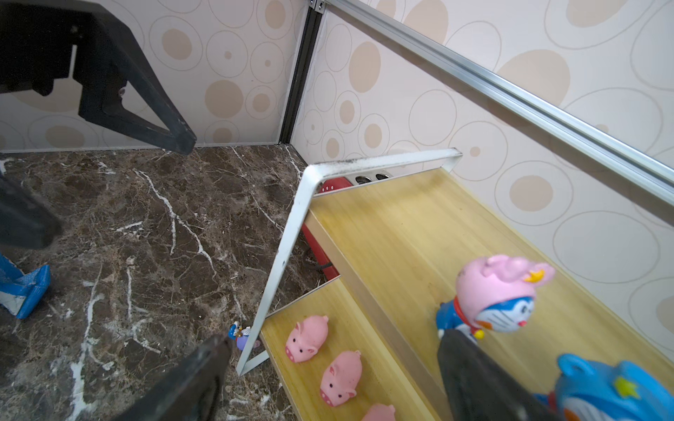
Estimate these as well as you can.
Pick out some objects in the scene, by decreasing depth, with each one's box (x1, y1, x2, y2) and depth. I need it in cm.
blue cartoon figurine: [228, 321, 260, 350]; 35.5 cm
pink pig toy: [285, 315, 329, 363]; 23.6 cm
pink pig toy: [320, 350, 362, 407]; 22.1 cm
pink hooded cat figurine: [456, 255, 556, 325]; 9.6 cm
blue cartoon figurine: [436, 255, 555, 342]; 9.3 cm

